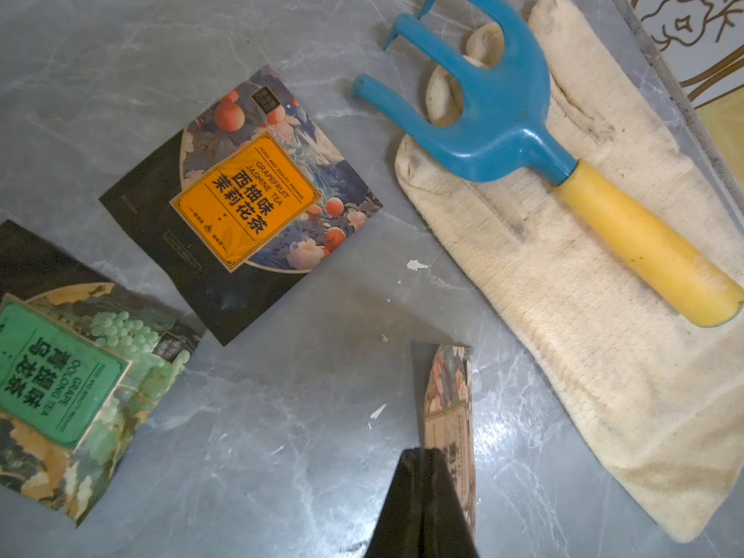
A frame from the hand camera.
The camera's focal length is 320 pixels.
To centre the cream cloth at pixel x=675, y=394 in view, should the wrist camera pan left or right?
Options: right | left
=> right
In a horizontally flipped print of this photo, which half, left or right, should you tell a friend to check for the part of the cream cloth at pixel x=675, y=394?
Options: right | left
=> left
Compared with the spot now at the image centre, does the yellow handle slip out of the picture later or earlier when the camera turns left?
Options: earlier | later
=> earlier
